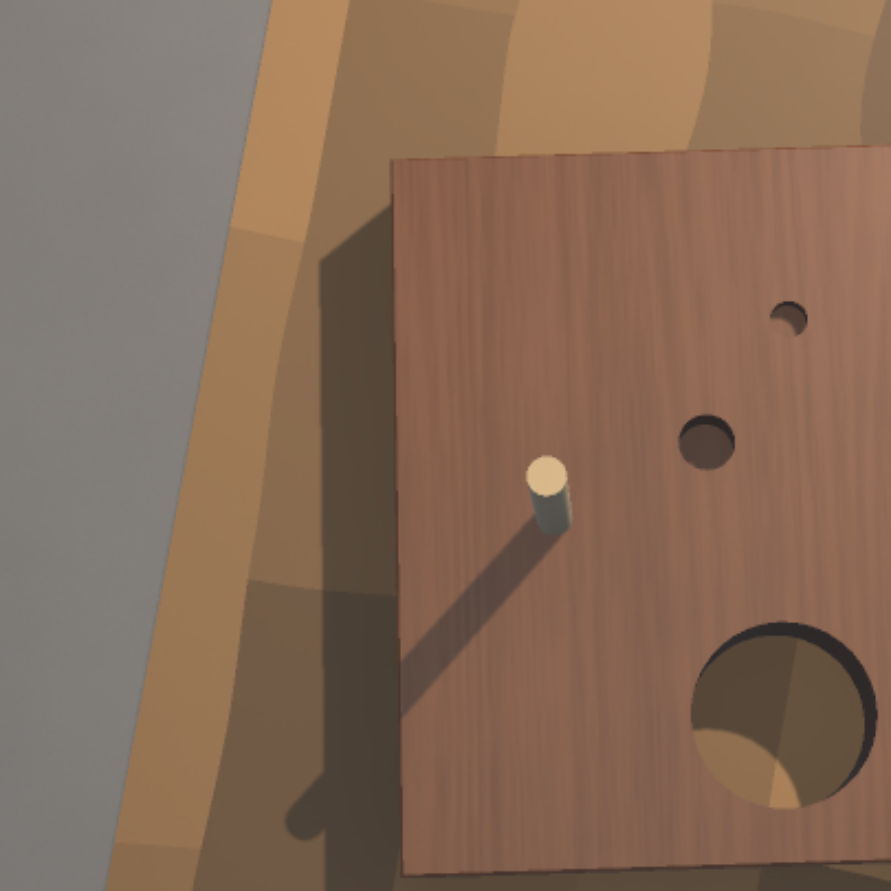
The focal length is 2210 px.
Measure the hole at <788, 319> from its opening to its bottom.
0.003 m.
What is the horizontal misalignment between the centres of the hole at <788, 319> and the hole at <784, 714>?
0.071 m.
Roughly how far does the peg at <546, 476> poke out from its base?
0.040 m.
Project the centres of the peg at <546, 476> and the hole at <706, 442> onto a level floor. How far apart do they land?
0.030 m.
